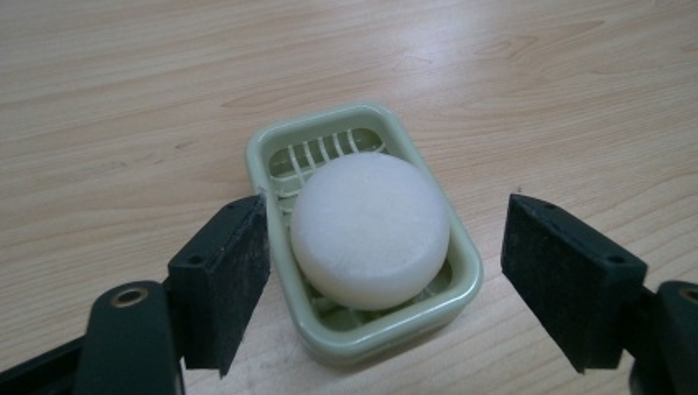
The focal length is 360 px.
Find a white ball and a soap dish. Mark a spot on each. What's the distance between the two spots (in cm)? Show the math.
White ball: pixel (369, 221), depth ≈ 13.6 cm
Soap dish: pixel (348, 334), depth ≈ 13.6 cm
Offset across the image ≈ 4.4 cm
Depth offset = 13.6 - 13.6 = 0.0 cm
Total distance = √(offset across the image² + depth offset²) = √(4.4² + 0.0²) = 4.4 cm
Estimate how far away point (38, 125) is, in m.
0.222
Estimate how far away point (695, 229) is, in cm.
20.1
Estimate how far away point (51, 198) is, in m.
0.197
